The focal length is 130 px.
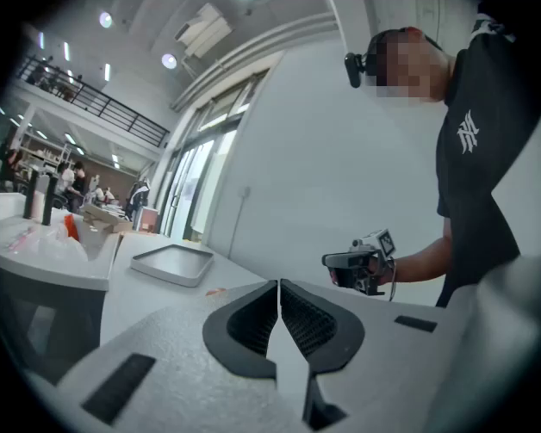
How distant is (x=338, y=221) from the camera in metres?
0.632

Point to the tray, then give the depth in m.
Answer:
[171, 263], 0.449 m

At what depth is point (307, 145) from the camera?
2.699 feet

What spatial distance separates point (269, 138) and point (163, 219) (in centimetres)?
297.4

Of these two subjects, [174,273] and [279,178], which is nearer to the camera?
[174,273]

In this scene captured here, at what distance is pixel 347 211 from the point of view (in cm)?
62.1

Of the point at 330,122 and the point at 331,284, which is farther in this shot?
the point at 330,122

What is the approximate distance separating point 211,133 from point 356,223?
2.865 m

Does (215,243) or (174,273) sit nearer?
(174,273)

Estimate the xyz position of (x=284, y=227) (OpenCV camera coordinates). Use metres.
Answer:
(0.085, 0.068, 0.775)

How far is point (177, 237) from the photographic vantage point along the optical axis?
203.1cm

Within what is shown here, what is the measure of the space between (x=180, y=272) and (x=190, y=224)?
1.675 metres

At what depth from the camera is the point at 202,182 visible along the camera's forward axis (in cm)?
191.5

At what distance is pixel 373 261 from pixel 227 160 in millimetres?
1319

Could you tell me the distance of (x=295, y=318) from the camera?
8.3 cm

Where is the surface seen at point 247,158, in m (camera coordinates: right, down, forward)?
(-0.201, -0.507, 1.077)

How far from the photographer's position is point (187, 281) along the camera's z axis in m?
0.350

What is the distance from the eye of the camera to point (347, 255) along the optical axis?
0.742ft
